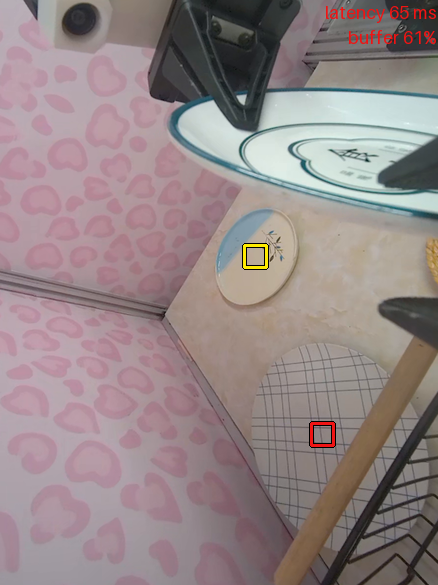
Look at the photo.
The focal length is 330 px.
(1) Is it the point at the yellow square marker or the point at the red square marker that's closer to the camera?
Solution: The point at the red square marker
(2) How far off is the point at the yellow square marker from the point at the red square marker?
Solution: 33.4 cm
